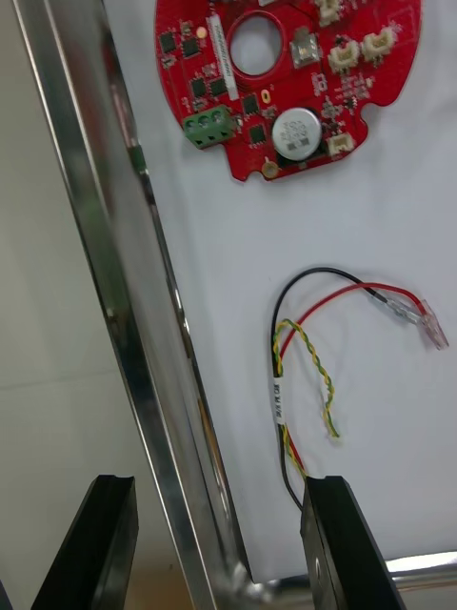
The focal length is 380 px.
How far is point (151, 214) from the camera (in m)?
0.152
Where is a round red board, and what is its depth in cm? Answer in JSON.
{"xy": [338, 102], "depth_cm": 13.1}
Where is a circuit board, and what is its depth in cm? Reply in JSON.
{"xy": [323, 74], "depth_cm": 13.0}
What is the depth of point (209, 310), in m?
0.166
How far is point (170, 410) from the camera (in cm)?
15.2
